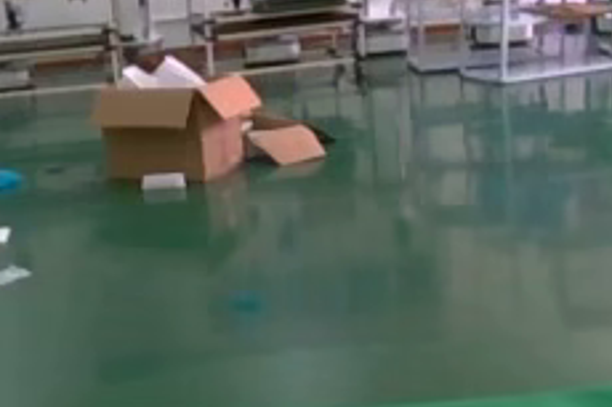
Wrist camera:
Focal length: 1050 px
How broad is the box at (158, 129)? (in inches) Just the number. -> 13.4
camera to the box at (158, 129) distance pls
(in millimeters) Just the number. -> 4308
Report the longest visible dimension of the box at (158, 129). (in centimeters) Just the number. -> 58.9
